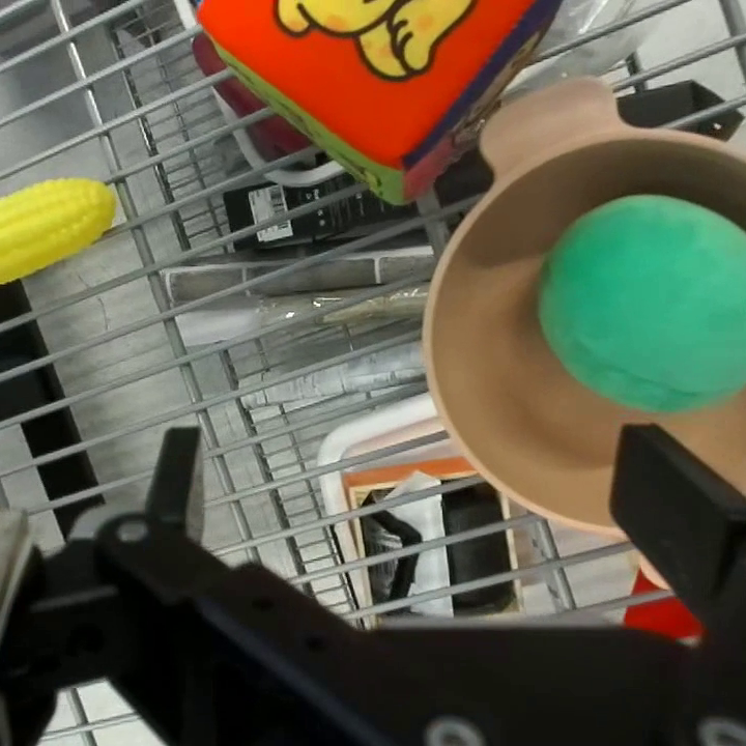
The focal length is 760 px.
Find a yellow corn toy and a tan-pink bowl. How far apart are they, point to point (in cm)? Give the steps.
Yellow corn toy: at (15, 236), depth ≈ 29.1 cm
Tan-pink bowl: at (505, 404), depth ≈ 27.5 cm
Difference in the image plane ≈ 19.4 cm
Depth difference = 29.1 − 27.5 = 1.6 cm
Distance = √(difference in the image plane² + depth difference²) = √(19.4² + 1.6²) = 19.5 cm
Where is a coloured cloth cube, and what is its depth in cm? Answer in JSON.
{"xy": [382, 93], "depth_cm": 20.8}
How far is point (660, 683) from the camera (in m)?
0.09
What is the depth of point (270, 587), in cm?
9.6
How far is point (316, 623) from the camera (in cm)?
8.9
